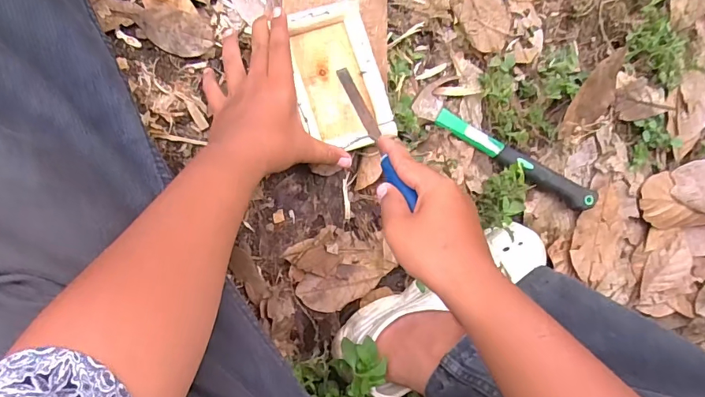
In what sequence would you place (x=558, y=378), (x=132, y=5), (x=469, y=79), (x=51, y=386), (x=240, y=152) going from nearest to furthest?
(x=51, y=386) < (x=558, y=378) < (x=240, y=152) < (x=132, y=5) < (x=469, y=79)

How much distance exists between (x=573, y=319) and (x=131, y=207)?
38.6 centimetres

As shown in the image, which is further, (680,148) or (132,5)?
(680,148)

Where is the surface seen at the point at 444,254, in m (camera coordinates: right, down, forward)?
(0.065, 0.040, 0.320)

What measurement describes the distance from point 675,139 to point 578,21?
20.5cm

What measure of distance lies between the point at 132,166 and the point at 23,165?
2.91 inches

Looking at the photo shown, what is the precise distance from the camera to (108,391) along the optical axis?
192 mm

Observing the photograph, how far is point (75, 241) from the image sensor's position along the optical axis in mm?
283

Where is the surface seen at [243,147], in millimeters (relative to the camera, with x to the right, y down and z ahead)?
(-88, -41, 356)

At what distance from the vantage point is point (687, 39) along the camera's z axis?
605mm

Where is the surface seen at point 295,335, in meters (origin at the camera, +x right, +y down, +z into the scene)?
(-0.066, 0.157, 0.511)

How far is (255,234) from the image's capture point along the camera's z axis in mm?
515

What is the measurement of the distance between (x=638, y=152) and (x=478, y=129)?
229mm

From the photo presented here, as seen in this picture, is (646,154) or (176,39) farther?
(646,154)

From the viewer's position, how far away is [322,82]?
478 mm

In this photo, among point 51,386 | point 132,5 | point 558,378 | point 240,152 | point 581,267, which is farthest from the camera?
point 581,267

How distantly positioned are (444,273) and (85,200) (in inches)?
9.91

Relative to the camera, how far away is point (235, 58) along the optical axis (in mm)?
441

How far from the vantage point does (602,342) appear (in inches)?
15.69

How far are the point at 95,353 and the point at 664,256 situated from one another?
27.38 inches

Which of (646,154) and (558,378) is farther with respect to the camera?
(646,154)

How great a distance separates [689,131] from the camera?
2.031ft

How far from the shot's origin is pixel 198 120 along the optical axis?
49.8 cm
